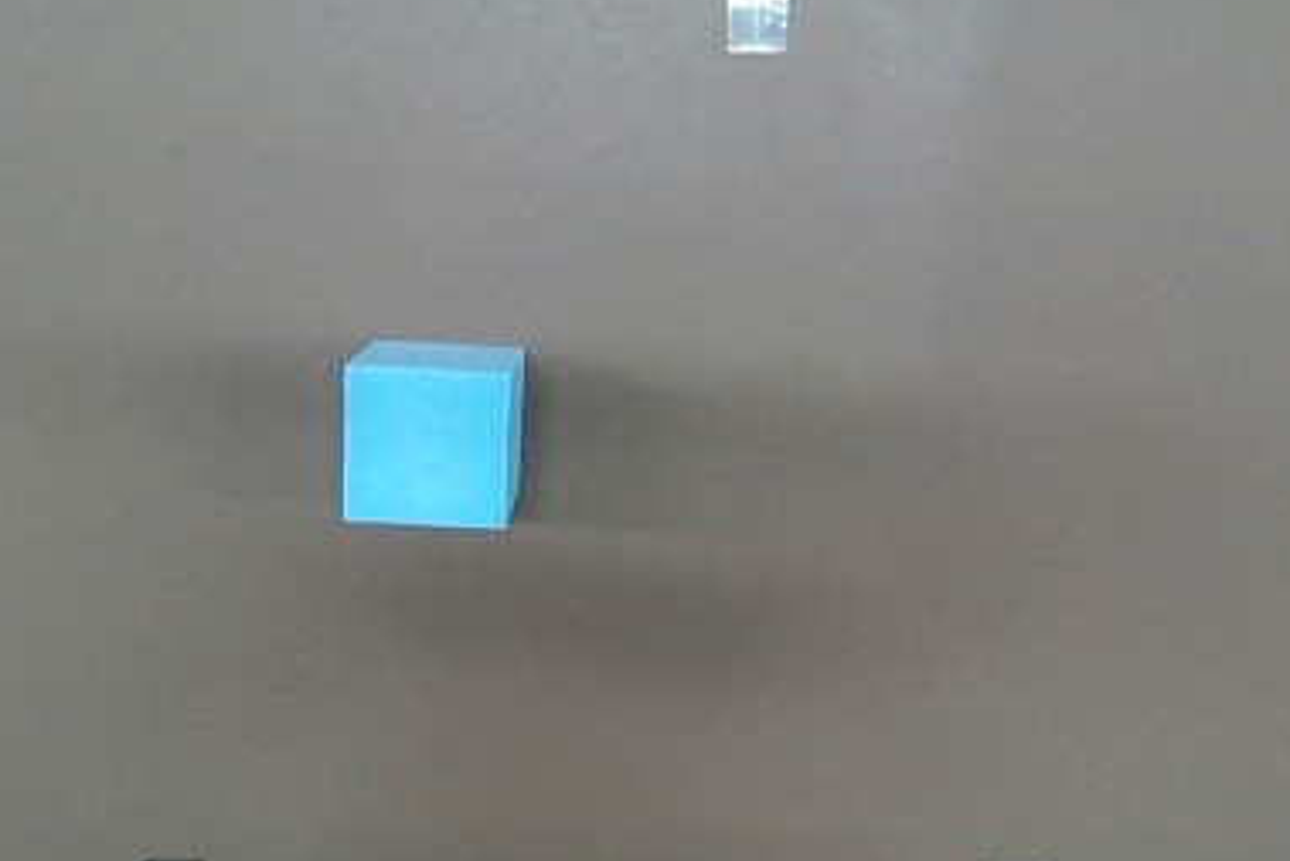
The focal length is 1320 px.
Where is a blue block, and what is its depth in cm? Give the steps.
Pixel: (427, 437)
Endpoints: (346, 432), (523, 439)
Size in the image = √((523 - 346)² + (439 - 432)²) = 177 px
Real size ≈ 6.5 cm
Depth = focal length × real size / size in the image = 1320 × 6.5 / 177 = 48.5 cm
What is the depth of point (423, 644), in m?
0.568
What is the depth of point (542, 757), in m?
0.581
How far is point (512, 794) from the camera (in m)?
0.584
